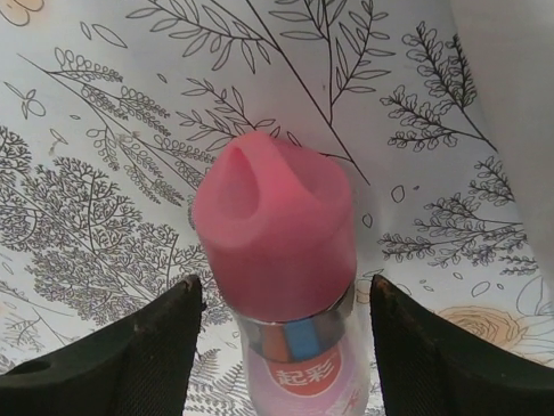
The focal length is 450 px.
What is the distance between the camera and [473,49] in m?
0.091

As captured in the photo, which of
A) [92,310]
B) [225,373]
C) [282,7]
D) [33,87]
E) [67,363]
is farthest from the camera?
[225,373]

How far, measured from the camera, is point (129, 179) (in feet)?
0.503

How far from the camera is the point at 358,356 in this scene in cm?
14.7

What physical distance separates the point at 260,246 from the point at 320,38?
52 mm

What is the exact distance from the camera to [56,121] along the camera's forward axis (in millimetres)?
141

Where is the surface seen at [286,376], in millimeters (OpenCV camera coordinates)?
(3, 51, 134)

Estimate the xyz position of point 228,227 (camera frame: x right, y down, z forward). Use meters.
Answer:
(-0.012, 0.005, 0.108)

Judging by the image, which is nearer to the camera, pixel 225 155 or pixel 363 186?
pixel 225 155

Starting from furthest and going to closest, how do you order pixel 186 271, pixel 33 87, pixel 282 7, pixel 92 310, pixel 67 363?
pixel 92 310
pixel 186 271
pixel 33 87
pixel 282 7
pixel 67 363

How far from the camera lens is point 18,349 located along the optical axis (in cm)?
28.0

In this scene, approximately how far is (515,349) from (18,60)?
0.689 ft

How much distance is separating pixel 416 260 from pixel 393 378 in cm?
6.3

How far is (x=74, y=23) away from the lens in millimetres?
116

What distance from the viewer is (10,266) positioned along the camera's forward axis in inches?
8.25

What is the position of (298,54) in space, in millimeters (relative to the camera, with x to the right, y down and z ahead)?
(5, -38, 111)

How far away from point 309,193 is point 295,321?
36 millimetres

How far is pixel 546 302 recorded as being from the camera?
16.1 cm

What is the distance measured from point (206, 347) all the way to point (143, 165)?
0.399 feet

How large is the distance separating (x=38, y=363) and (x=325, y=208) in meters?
0.066

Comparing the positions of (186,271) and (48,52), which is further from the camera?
(186,271)

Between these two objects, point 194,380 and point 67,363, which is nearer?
point 67,363

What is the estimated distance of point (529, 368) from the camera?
0.068 metres
